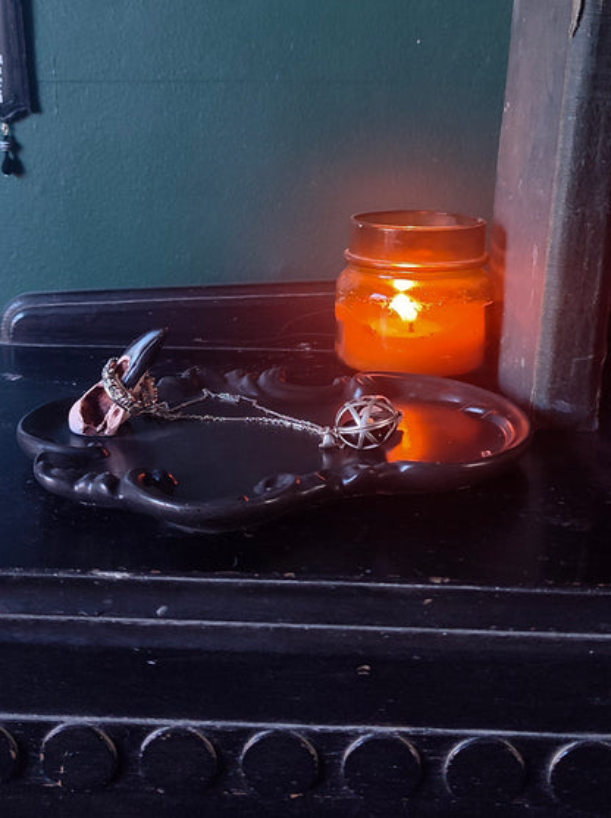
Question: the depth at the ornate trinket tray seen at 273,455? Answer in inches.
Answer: Roughly 23.1in.

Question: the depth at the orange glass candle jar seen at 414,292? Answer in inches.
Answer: Roughly 26.9in.

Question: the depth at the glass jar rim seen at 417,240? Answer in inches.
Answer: Roughly 26.3in.

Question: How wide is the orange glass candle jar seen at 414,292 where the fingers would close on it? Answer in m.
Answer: Roughly 0.077m.

